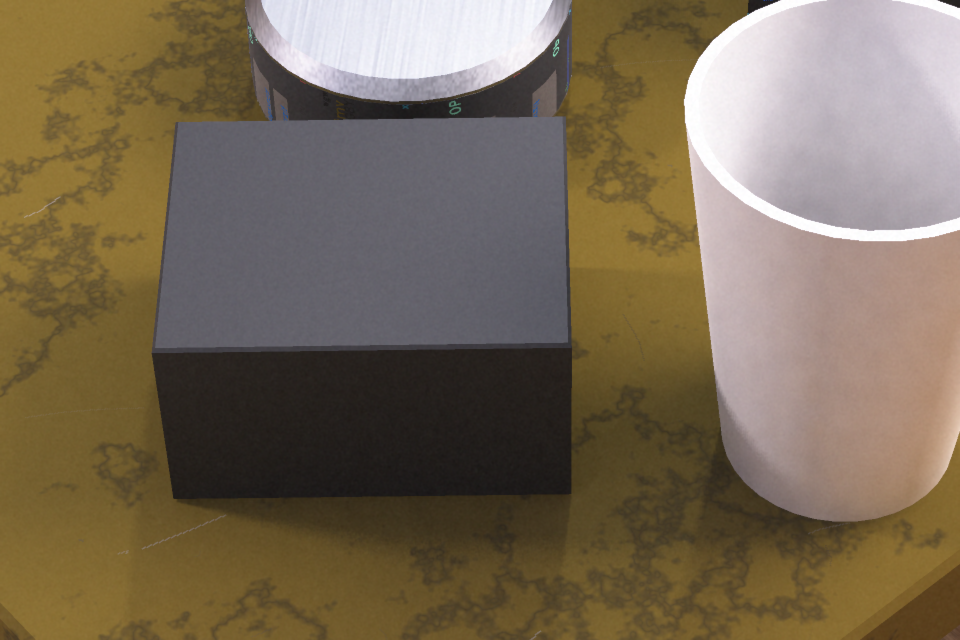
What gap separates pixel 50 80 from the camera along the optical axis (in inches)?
31.72

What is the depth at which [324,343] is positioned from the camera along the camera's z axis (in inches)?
26.25

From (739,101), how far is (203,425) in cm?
14.2

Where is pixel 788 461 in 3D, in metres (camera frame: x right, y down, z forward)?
(0.070, 0.032, 0.683)

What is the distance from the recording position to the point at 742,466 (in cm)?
70.1

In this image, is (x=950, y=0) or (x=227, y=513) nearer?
(x=227, y=513)

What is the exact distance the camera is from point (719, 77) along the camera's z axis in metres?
0.66

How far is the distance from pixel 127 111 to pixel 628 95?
0.436 ft

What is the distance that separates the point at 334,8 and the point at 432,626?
17.7 cm

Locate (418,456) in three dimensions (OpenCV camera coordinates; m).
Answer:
(-0.014, 0.031, 0.693)

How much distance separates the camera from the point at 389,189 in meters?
0.70

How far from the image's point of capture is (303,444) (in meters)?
0.69

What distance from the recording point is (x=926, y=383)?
65.7cm

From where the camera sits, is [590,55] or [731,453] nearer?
[731,453]

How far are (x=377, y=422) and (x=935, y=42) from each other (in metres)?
0.15

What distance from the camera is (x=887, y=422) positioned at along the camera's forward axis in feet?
2.18

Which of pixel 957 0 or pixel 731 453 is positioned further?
pixel 957 0
